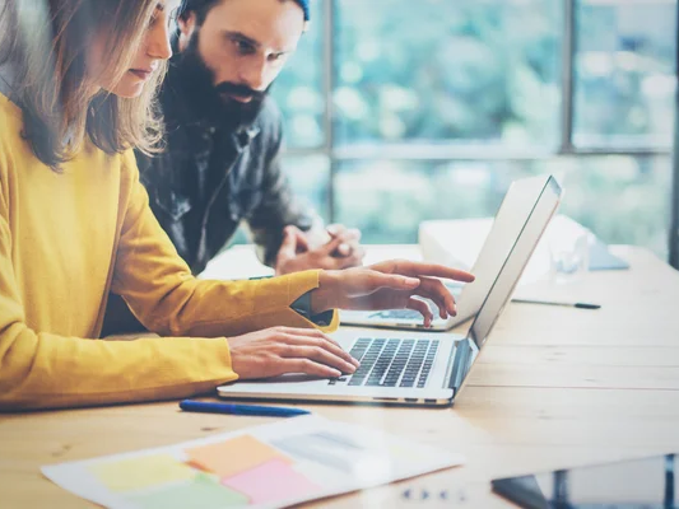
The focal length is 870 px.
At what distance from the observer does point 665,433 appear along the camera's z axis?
863 mm

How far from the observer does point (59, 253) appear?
1.16 meters

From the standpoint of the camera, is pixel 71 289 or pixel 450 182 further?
pixel 450 182

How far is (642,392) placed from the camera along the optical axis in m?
1.00

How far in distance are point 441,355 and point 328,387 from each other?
0.75ft

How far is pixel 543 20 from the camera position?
3937 millimetres

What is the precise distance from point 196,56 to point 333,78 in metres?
2.33

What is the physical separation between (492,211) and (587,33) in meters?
0.91

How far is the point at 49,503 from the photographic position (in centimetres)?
70

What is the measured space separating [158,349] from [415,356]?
1.13 ft

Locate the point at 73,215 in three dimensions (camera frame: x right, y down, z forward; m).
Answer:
(-0.36, -0.05, 1.19)

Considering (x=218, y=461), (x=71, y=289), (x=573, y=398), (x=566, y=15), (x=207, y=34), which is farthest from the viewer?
(x=566, y=15)

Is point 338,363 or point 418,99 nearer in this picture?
point 338,363

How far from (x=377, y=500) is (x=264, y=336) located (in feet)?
1.29

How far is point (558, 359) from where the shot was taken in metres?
1.16

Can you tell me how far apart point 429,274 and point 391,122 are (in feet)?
9.46

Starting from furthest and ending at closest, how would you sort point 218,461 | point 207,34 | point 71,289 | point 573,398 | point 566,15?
point 566,15 > point 207,34 > point 71,289 > point 573,398 > point 218,461

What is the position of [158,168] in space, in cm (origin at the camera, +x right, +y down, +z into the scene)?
(-34, -16, 163)

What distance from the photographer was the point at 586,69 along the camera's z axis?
395 cm

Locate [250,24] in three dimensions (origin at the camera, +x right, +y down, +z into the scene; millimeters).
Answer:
(-164, -424, 1597)

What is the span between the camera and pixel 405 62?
158 inches

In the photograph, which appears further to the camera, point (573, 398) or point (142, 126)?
point (142, 126)

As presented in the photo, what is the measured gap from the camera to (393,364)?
109cm
